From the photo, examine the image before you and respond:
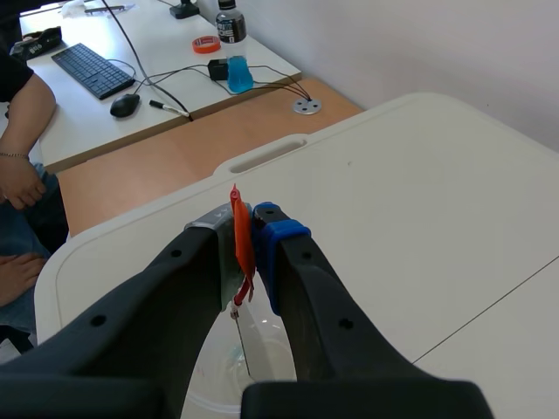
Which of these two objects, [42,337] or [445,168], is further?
[445,168]

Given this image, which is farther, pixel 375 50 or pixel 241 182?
pixel 375 50

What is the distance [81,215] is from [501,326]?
2.356 feet

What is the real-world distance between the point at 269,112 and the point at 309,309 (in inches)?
32.84

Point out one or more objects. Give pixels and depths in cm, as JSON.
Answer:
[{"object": "desk", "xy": [96, 127], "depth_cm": 84.8}, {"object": "orange handle", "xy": [240, 248], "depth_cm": 11.1}]

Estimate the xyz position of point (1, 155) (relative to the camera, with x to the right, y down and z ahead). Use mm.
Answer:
(-650, -119, 772)

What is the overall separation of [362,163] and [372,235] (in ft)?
0.33

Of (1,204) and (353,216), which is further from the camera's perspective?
(1,204)

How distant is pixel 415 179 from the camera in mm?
373

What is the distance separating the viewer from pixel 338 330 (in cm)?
6.5

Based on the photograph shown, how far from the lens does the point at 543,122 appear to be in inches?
19.95

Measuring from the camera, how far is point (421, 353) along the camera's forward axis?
25.5 cm

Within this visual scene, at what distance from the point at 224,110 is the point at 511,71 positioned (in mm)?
624

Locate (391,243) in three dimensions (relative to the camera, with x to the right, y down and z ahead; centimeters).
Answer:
(10.1, 3.3, 32.2)

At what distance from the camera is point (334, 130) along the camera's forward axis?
0.43 meters

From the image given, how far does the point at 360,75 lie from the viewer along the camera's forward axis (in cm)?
80.4

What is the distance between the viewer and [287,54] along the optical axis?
103.5cm

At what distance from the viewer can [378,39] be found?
708 millimetres
